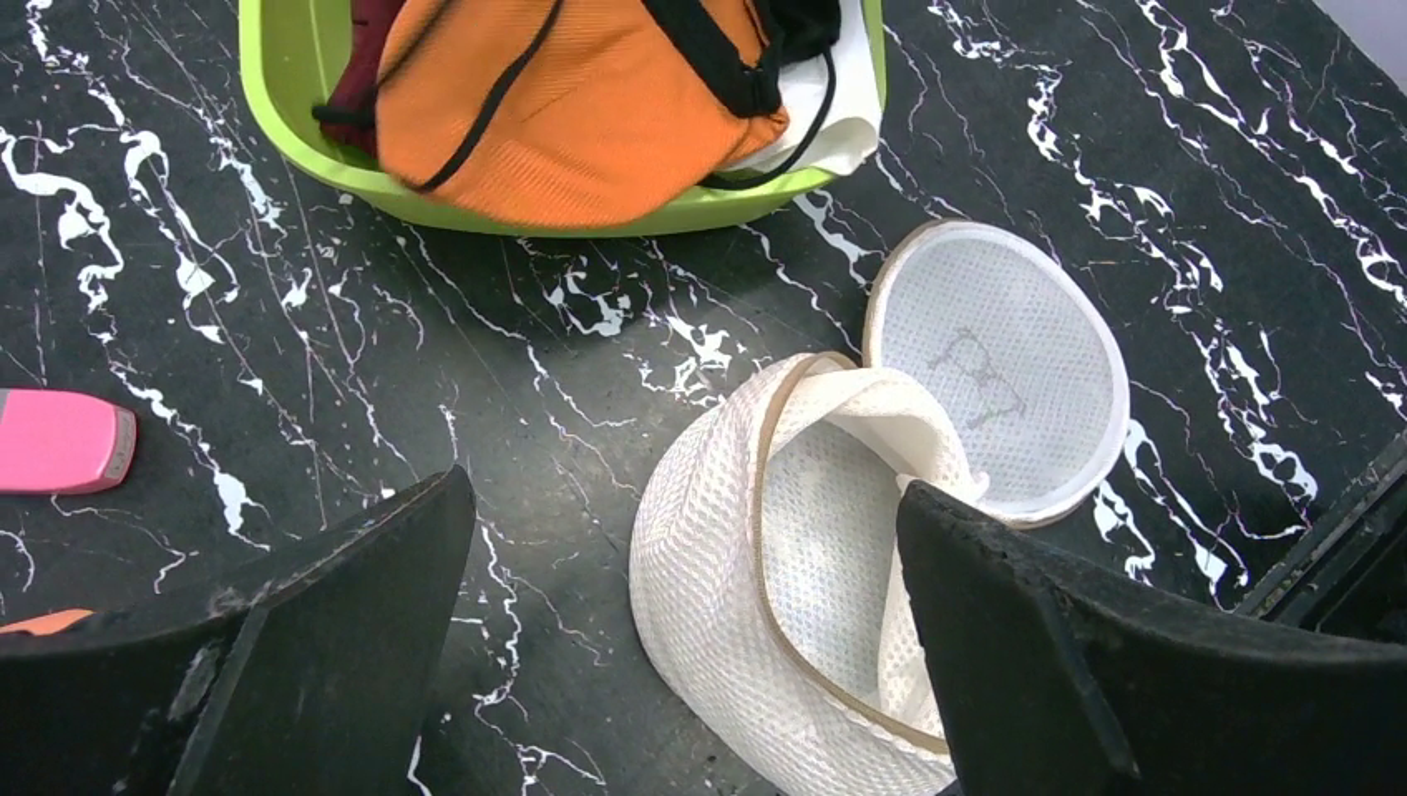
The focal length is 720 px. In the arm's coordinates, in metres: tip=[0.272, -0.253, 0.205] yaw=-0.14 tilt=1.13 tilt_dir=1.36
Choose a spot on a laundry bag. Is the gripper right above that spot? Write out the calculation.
Laundry bag: pixel (823, 634)
Spot straight below the gripper: (622, 545)
Gap right in the picture ≈ 0.096 m
Gap up in the picture ≈ -0.040 m
Picture right, in the arm's axes = (cos(yaw), sin(yaw)) = (cos(-0.14), sin(-0.14)) = (0.990, -0.140)
Picture up, in the arm's axes = (-sin(yaw), cos(yaw)) = (0.140, 0.990)
Move = gap right × picture right + gap up × picture up = 0.096 × (0.990, -0.140) + (-0.040) × (0.140, 0.990) = (0.089, -0.053) m
New position = tip + move = (0.272, -0.253) + (0.089, -0.053) = (0.361, -0.306) m
Distance to move = √(0.089² + (-0.053)²) = 0.104 m
Lined up (within 0.02 m)? 0.104 ≥ 0.02, so no
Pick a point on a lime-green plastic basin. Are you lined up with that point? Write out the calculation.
Lime-green plastic basin: pixel (296, 50)
Spot straight below the gripper: (622, 545)
Gap right in the picture ≈ -0.155 m
Gap up in the picture ≈ 0.211 m
Picture right, in the arm's axes = (cos(yaw), sin(yaw)) = (cos(-0.14), sin(-0.14)) = (0.990, -0.140)
Picture up, in the arm's axes = (-sin(yaw), cos(yaw)) = (0.140, 0.990)
Move = gap right × picture right + gap up × picture up = -0.155 × (0.990, -0.140) + 0.211 × (0.140, 0.990) = (-0.124, 0.231) m
New position = tip + move = (0.272, -0.253) + (-0.124, 0.231) = (0.148, -0.022) m
Distance to move = √((-0.124)² + 0.231²) = 0.262 m
Lined up (within 0.02 m)? 0.262 ≥ 0.02, so no
